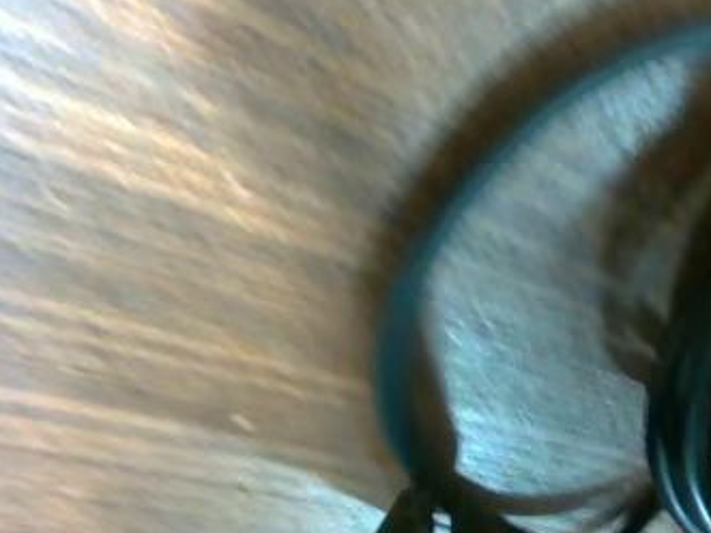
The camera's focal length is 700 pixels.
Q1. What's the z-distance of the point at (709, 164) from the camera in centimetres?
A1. 7.6 centimetres

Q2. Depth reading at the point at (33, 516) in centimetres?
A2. 9.0 centimetres

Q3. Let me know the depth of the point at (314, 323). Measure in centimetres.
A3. 8.0 centimetres

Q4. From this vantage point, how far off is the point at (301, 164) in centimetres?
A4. 7.0 centimetres

